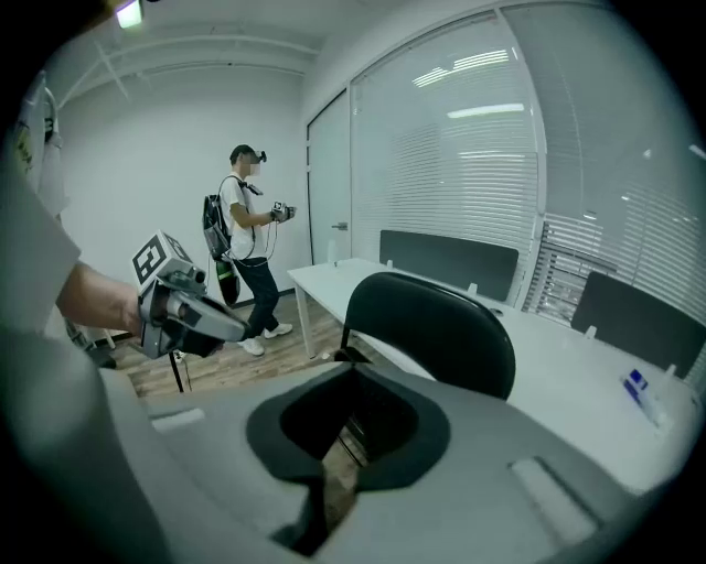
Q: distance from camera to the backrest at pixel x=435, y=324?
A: ~29.2 centimetres.
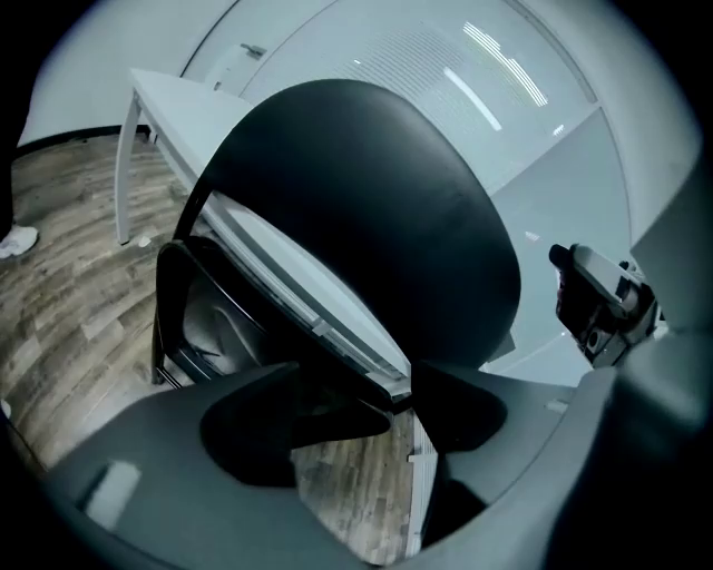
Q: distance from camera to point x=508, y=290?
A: ~15.9 centimetres.
